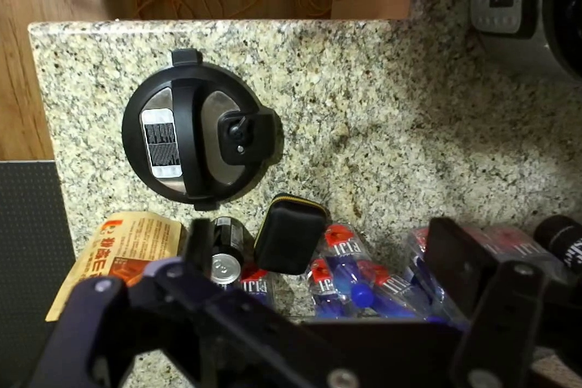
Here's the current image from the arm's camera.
| the lid located at (200, 129) span across (mm) | 218 |
| camera-to-lid located at (200, 129) distance (mm) | 573 |
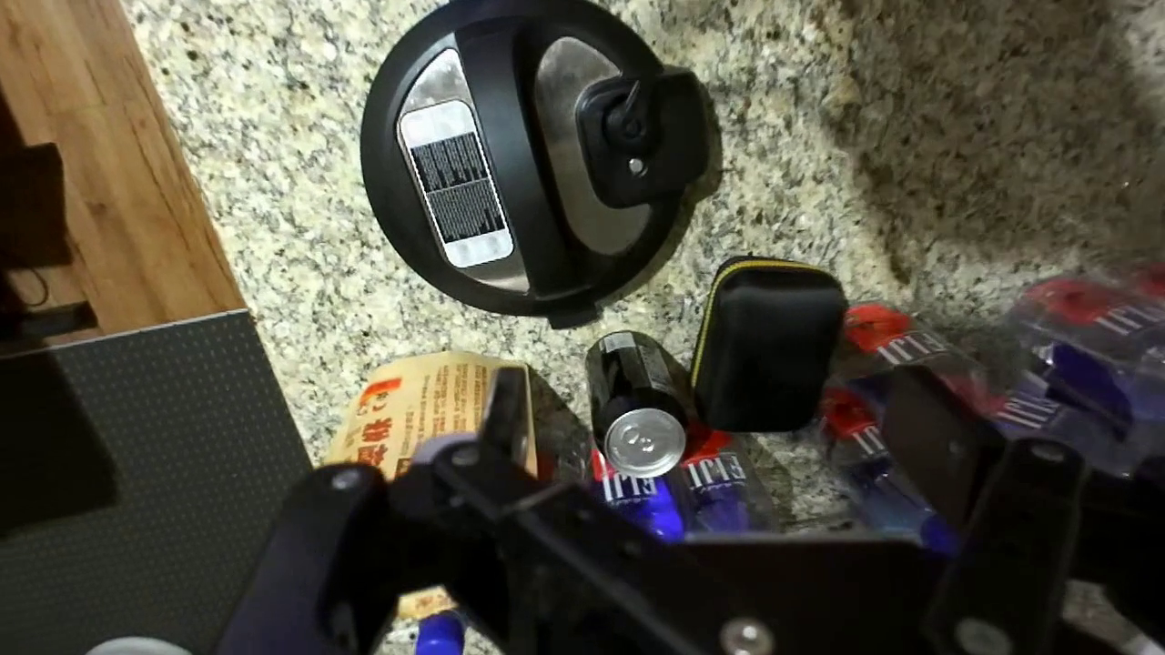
| camera-to-lid located at (644, 439) distance (mm) | 443 |
